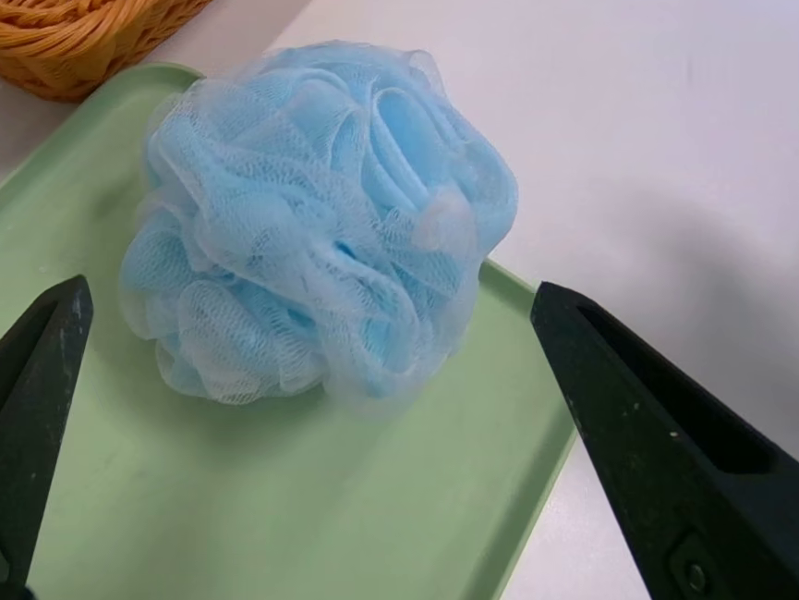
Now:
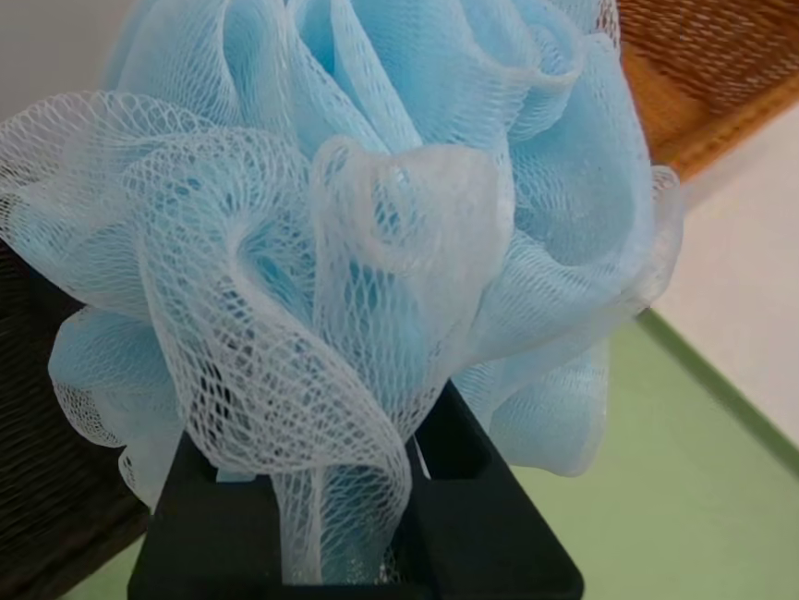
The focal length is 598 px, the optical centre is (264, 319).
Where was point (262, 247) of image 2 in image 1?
moved
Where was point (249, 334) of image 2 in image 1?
moved
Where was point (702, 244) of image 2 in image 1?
[334, 31]
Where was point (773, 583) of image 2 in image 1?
[464, 415]
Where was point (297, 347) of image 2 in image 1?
moved
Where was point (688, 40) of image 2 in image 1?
out of view
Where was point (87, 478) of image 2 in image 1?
out of view
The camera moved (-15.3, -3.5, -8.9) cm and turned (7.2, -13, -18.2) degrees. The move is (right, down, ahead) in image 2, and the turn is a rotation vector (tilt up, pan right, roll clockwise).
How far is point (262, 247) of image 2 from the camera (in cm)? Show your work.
Same point in image 1: it moved, so can't triangulate
Depth by eye ≈ 11.0 cm
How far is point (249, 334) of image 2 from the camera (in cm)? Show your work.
Same point in image 1: it moved, so can't triangulate
Depth by eye ≈ 10.1 cm
